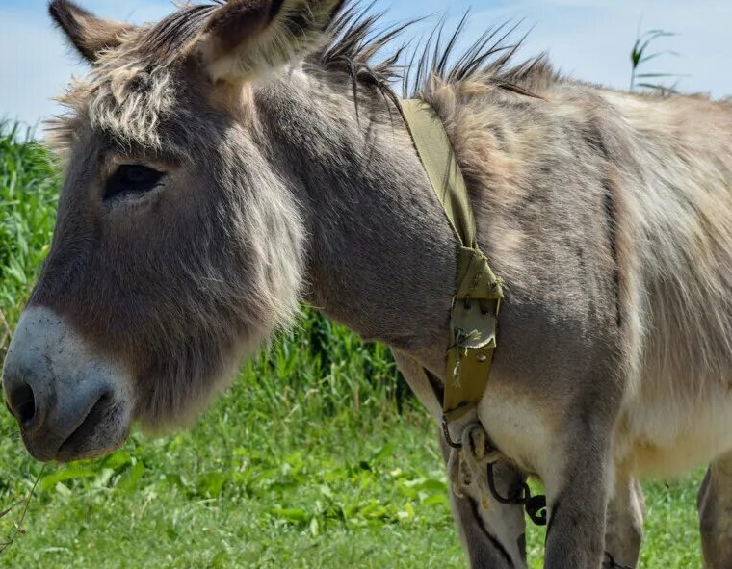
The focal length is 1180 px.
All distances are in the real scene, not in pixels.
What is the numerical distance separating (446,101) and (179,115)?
860 mm

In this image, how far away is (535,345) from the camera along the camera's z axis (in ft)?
10.4

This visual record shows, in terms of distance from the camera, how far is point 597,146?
354cm

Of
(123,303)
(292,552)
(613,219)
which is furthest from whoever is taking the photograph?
(292,552)

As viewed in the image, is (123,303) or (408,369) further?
(408,369)

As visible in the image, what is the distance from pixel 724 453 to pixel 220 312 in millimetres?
2476

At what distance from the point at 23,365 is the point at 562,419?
4.66 ft

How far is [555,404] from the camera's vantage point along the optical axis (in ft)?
10.5

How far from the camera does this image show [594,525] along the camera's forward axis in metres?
3.21

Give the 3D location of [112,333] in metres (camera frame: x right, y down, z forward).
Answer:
(-0.61, 0.12, 2.82)

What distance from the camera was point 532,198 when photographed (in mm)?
3299

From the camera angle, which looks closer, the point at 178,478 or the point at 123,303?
the point at 123,303

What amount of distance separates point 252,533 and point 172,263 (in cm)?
331

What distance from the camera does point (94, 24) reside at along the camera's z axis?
348cm

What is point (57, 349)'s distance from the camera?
2740mm

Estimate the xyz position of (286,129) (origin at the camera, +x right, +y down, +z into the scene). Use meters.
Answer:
(-0.21, -0.40, 3.05)

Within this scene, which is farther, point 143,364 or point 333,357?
point 333,357

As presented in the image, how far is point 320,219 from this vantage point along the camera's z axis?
122 inches

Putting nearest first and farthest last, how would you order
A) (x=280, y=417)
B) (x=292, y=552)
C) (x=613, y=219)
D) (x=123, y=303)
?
(x=123, y=303) → (x=613, y=219) → (x=292, y=552) → (x=280, y=417)

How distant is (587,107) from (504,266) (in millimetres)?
755

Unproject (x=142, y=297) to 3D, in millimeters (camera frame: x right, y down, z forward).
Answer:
(-546, 33, 2859)

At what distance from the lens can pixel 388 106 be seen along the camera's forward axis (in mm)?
3291

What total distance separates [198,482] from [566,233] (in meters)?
3.78
